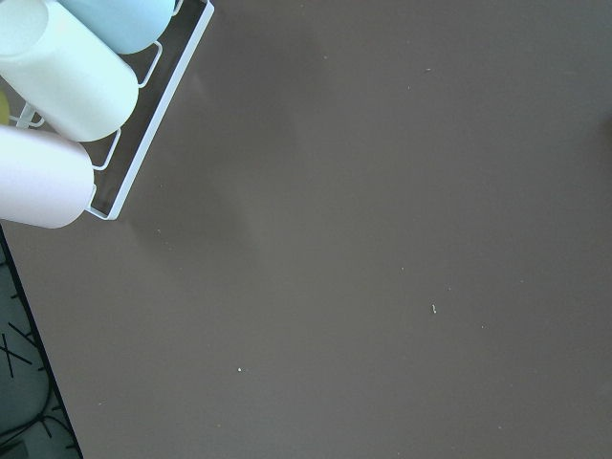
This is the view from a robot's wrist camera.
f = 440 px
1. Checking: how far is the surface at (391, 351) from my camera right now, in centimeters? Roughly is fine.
~40 cm
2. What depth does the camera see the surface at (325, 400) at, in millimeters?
~408 mm
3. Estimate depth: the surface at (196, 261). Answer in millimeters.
~425 mm
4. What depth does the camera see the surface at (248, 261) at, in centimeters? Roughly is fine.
~42 cm
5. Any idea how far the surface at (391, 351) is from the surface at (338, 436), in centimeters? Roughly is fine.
~9 cm
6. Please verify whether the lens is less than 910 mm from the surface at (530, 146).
Yes
